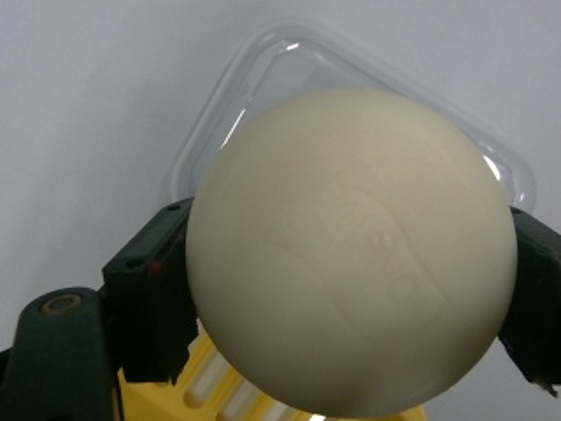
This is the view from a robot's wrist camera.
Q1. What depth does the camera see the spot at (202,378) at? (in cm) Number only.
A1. 17.5

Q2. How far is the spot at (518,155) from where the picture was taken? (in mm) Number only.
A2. 159

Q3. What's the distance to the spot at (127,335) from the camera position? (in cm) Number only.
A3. 7.3

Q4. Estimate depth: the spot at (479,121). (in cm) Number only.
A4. 15.9

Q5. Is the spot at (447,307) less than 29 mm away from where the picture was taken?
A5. No.

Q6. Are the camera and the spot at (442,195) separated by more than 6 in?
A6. No.

